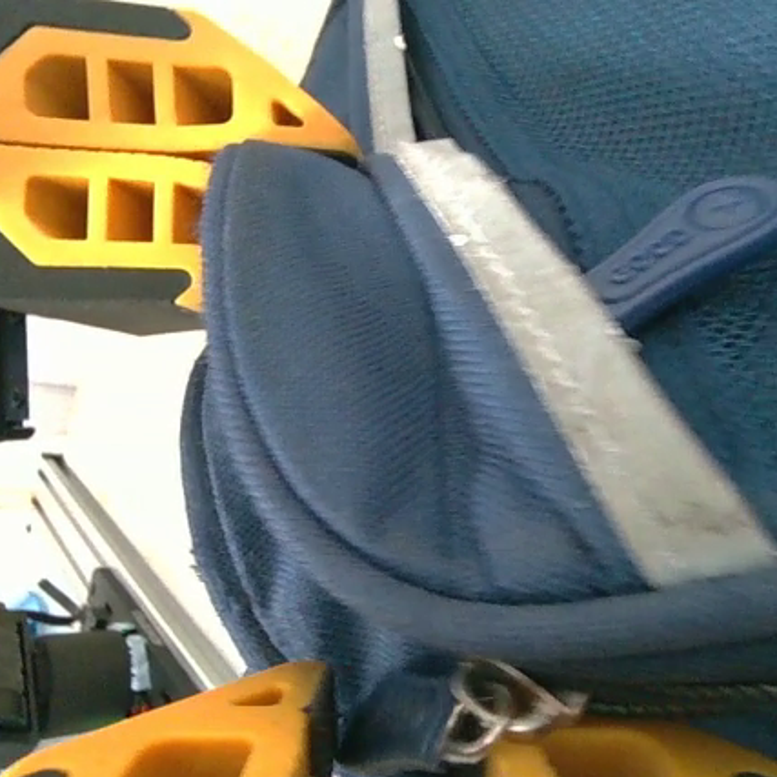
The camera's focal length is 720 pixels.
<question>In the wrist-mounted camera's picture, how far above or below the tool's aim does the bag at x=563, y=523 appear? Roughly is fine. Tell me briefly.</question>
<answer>Shift 3 centimeters up to line up.</answer>
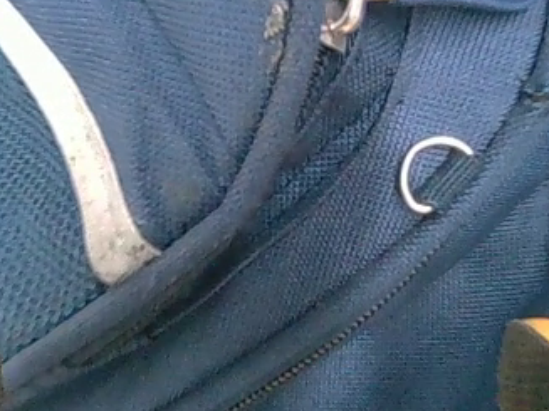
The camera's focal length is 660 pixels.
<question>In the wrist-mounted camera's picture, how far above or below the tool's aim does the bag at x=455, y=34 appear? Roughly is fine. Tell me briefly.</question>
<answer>Shift 3 centimeters up to line up.</answer>
